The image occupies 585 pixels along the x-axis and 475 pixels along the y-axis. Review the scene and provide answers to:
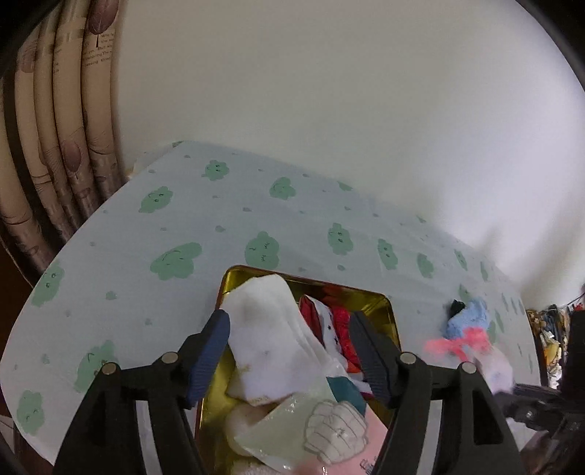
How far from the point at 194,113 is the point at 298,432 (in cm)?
53.6

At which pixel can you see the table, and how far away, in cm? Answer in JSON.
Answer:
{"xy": [183, 227], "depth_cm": 27.1}

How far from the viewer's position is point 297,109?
35.9 centimetres

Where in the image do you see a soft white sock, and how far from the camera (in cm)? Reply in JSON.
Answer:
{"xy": [269, 344], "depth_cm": 13.7}

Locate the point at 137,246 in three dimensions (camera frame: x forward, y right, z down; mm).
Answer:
(228, -184, -6)

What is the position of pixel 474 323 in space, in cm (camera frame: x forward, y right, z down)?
(25.3, 29.7, 11.4)

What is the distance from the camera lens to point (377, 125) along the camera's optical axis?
353mm

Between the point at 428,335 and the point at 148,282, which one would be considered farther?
the point at 428,335

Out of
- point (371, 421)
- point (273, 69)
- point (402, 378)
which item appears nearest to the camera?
point (402, 378)

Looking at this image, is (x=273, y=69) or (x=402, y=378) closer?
(x=402, y=378)

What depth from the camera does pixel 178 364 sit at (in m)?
0.067

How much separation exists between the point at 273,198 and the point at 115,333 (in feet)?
0.983

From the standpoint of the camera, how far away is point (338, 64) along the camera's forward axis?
280 mm

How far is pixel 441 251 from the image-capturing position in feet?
1.399

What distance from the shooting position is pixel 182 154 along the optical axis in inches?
14.83

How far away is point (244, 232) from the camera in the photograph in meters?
0.296

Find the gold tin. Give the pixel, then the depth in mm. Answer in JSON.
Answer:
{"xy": [388, 314], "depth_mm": 218}

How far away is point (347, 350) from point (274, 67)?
0.444m

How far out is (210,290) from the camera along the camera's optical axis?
0.742 feet

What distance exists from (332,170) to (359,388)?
40.9 cm
